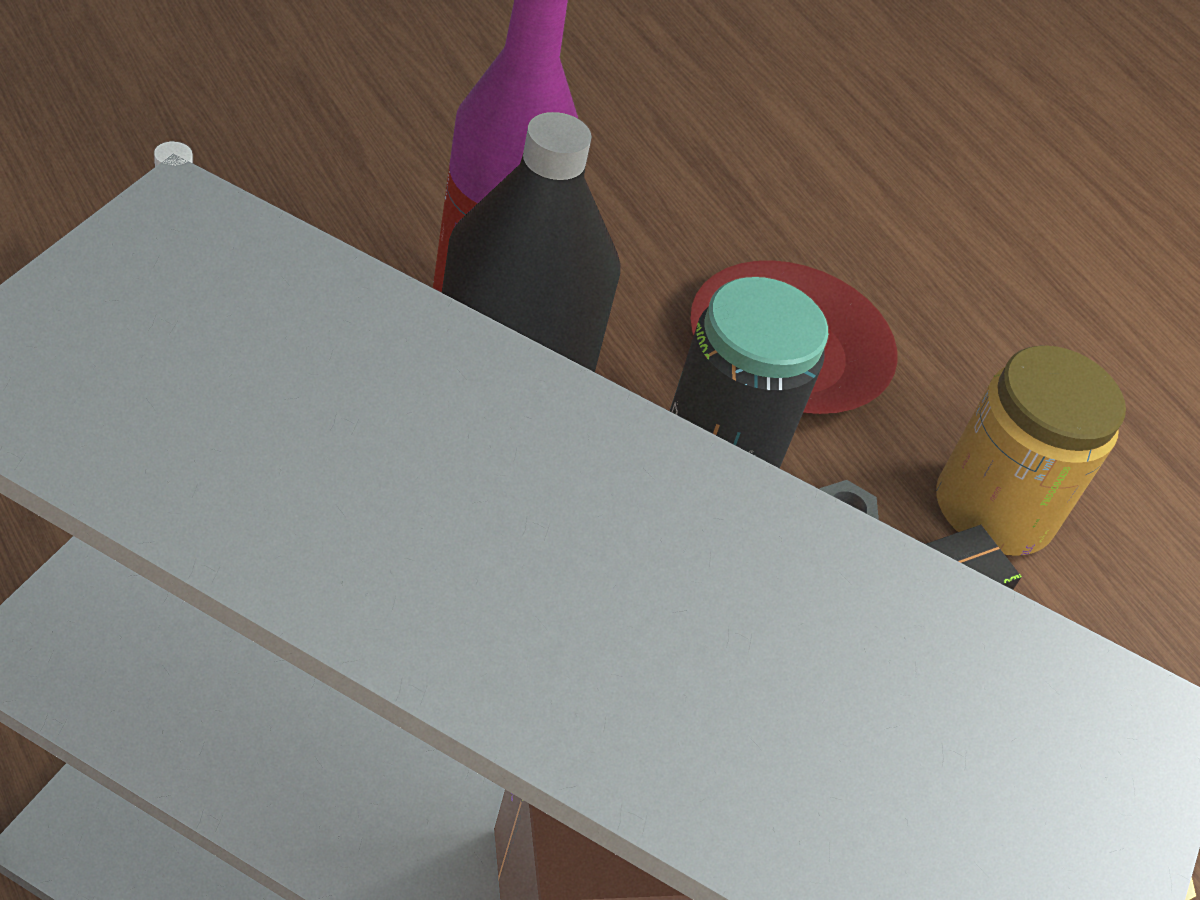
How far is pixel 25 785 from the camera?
2.600 feet

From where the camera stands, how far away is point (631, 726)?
18.68 inches

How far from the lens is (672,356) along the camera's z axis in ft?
3.550

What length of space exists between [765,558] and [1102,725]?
12.3cm

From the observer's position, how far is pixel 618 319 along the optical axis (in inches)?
43.17

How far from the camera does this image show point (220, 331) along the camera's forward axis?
0.550m

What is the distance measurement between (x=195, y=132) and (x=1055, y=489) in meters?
0.667

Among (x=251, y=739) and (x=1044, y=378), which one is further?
(x=1044, y=378)

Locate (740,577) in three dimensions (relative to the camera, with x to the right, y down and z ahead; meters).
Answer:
(0.047, 0.043, 0.520)

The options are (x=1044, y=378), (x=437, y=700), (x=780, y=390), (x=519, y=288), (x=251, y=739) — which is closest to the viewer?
(x=437, y=700)

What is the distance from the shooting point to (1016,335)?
3.816 ft

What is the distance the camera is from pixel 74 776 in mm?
789

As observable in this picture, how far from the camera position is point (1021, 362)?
960 mm

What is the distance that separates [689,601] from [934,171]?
0.857 metres

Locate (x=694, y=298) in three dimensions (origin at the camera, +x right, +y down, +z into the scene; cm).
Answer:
(6.9, -11.1, 112.5)

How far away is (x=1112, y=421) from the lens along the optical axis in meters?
0.939

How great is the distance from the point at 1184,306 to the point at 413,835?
2.797 feet

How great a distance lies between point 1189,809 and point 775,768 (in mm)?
136

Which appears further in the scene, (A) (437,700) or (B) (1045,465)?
(B) (1045,465)

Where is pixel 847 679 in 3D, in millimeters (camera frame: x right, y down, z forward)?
(80, 75, 501)

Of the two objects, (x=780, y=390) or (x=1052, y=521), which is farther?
(x=1052, y=521)

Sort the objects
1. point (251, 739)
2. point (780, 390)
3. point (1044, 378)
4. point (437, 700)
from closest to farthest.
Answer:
point (437, 700) < point (251, 739) < point (780, 390) < point (1044, 378)

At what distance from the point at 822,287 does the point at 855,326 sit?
0.040 m
